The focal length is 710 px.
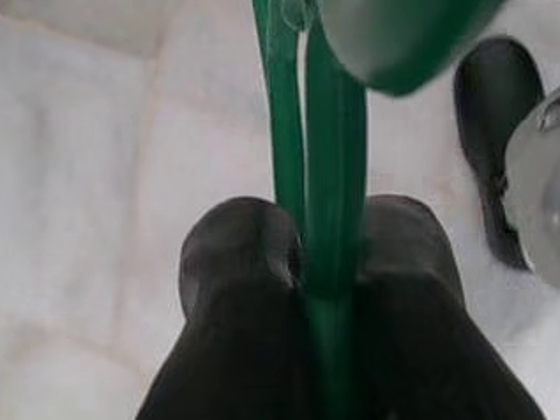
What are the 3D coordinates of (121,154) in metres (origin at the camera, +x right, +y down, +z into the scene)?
(-0.146, -0.051, 0.652)

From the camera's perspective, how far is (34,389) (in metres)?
0.724

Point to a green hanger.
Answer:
[295, 46]

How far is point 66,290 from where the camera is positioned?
691 millimetres

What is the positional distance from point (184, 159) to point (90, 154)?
0.301ft

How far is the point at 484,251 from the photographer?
61.7 cm

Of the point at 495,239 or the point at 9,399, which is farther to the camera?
the point at 9,399

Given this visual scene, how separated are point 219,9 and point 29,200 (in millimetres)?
261

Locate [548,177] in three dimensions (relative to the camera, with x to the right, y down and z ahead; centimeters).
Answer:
(11.7, -1.4, 31.0)

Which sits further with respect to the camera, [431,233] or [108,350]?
[108,350]

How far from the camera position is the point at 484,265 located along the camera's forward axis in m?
0.619

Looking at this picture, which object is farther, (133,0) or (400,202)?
(133,0)

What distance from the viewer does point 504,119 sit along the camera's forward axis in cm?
55.0

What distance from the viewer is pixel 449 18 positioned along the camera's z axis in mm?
76

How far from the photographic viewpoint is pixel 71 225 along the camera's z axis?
2.213 feet

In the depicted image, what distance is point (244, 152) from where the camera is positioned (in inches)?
24.82

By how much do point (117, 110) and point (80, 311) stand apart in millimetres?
204

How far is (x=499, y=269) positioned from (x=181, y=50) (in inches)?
13.23
